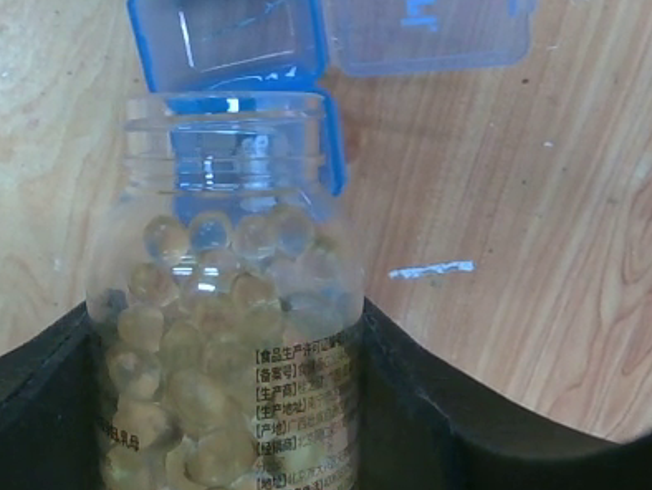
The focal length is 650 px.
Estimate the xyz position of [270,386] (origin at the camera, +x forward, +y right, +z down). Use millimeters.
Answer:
(103, -9, 22)

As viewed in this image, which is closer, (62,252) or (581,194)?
(62,252)

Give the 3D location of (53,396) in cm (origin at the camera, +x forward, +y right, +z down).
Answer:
(9.4, -4.1, 2.3)

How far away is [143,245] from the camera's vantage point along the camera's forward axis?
0.104 meters

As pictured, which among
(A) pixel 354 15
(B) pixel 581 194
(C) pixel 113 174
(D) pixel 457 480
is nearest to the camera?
(D) pixel 457 480

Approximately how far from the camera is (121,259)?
0.345 ft

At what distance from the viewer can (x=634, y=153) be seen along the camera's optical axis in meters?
0.193

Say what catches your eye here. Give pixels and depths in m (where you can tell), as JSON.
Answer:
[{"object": "blue pill organizer", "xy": [224, 17], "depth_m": 0.134}, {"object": "small clear vial", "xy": [229, 381]}]

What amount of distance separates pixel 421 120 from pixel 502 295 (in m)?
0.065

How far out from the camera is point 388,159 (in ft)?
0.578

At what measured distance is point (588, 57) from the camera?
0.176m

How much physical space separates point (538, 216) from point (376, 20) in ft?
0.296

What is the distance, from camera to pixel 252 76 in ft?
0.472

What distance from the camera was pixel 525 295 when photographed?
8.19 inches

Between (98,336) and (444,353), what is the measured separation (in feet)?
0.421

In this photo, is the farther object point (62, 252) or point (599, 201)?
point (599, 201)

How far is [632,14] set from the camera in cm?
17.4

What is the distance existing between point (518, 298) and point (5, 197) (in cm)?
15.3
